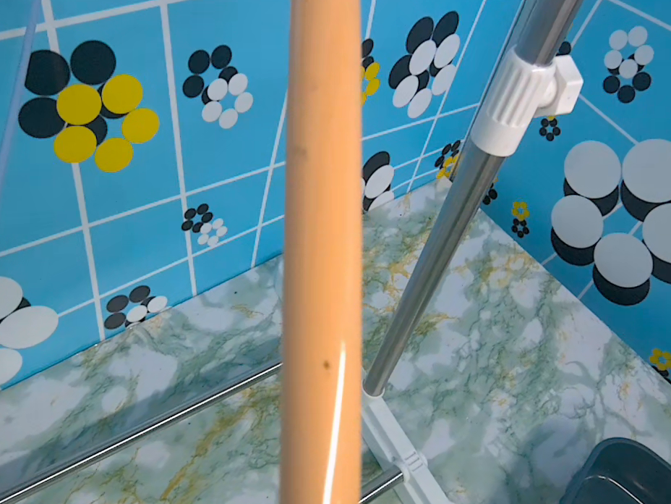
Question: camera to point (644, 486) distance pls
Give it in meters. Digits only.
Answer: 0.541

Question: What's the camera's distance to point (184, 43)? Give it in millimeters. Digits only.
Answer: 400

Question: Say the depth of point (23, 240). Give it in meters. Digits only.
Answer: 0.416

